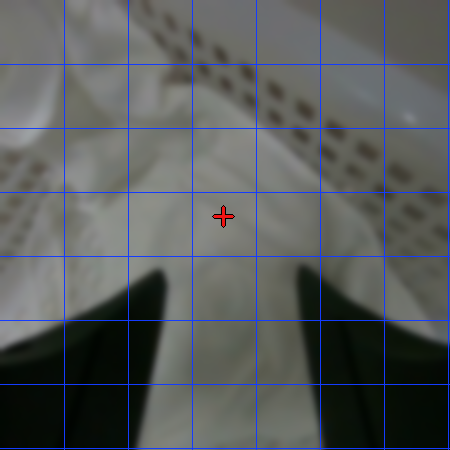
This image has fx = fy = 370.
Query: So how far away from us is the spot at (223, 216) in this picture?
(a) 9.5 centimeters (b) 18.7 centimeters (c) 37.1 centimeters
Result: (b)
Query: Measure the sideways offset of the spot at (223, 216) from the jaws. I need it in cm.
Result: left 0.4 centimeters
